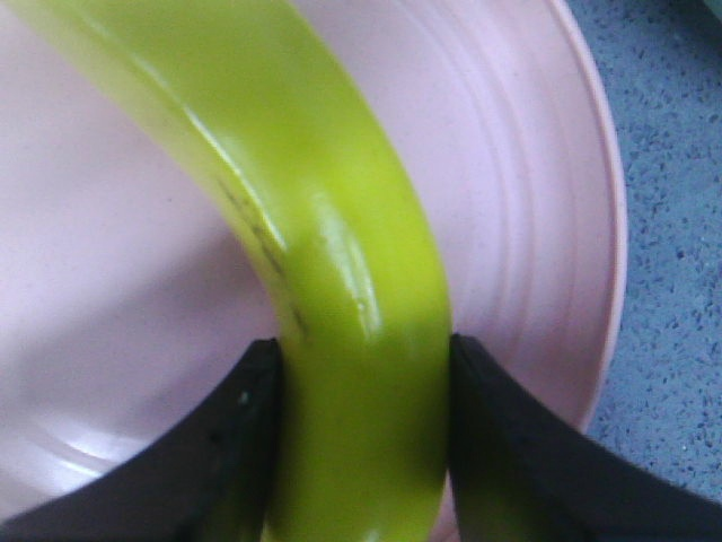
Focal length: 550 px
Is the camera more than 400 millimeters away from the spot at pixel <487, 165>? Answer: Nope.
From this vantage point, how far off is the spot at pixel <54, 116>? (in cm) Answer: 12.8
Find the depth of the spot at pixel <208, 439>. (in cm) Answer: 7.7
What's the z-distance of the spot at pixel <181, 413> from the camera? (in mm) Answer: 131
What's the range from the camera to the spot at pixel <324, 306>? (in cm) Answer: 9.7
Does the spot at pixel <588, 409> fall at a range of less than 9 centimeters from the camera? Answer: Nope.
